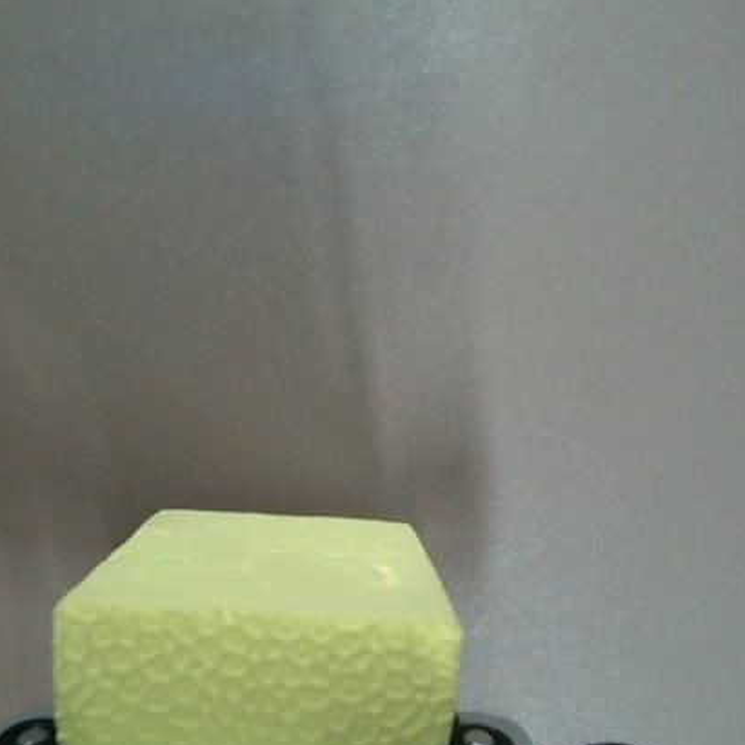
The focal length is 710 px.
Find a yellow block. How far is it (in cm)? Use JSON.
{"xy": [260, 665], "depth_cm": 10.1}
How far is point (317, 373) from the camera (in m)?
0.18
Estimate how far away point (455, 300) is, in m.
0.17
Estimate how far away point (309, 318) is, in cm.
17.5
